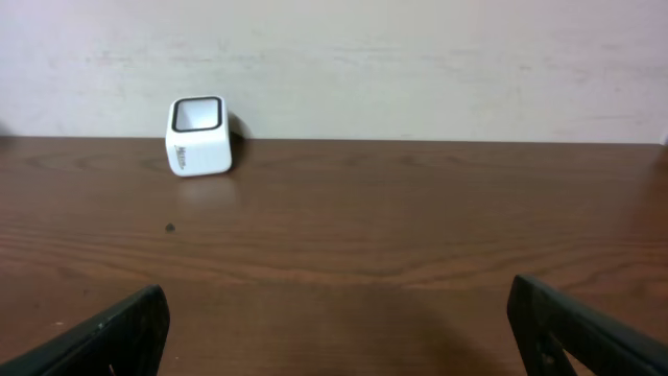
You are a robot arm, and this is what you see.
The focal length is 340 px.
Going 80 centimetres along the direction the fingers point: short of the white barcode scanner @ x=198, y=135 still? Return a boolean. False
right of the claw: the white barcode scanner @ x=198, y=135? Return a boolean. False
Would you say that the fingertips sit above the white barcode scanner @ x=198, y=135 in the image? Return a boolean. False
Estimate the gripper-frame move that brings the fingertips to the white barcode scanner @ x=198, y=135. Left 18.6 centimetres, then down 5.9 centimetres, then forward 38.3 centimetres
